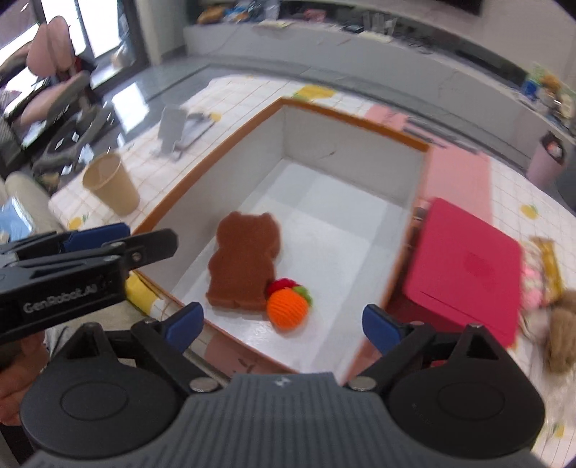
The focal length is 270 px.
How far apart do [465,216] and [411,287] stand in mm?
103

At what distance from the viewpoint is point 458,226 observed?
8.13 inches

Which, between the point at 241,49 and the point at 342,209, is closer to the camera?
the point at 342,209

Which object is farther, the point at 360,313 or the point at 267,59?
the point at 267,59

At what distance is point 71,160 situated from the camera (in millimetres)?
1060

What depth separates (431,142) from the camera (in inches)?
17.51

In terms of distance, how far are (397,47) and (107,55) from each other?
9.955ft

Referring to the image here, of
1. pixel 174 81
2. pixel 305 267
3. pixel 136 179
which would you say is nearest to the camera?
pixel 305 267

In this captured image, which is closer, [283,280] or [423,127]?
[283,280]

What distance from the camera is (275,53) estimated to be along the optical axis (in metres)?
1.55

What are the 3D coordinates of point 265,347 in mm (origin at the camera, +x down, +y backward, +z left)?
(109, -270, 20)

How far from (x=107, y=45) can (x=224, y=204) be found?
340.2 centimetres

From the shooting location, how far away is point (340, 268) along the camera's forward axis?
12.45 inches

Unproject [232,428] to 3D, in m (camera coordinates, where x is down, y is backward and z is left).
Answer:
(0.037, -0.045, 0.011)

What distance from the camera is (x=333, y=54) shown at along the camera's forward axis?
1370 millimetres

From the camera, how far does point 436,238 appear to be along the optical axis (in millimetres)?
201

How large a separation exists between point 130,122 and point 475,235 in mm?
1706

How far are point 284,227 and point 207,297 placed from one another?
0.14 meters

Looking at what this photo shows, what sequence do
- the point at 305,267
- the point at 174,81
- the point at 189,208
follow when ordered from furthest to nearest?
the point at 174,81 > the point at 305,267 > the point at 189,208

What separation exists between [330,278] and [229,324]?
0.12 m

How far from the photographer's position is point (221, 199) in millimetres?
319

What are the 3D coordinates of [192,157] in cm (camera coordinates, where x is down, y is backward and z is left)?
(-14.9, -43.3, 16.0)

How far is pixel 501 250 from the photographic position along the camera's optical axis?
0.628ft
